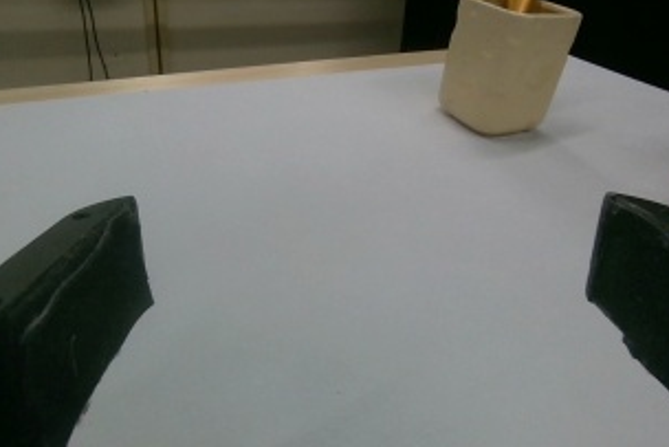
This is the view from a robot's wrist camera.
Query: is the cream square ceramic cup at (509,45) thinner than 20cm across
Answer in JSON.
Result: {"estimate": true}
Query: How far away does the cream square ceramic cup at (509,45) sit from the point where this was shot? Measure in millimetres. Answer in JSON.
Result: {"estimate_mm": 383}
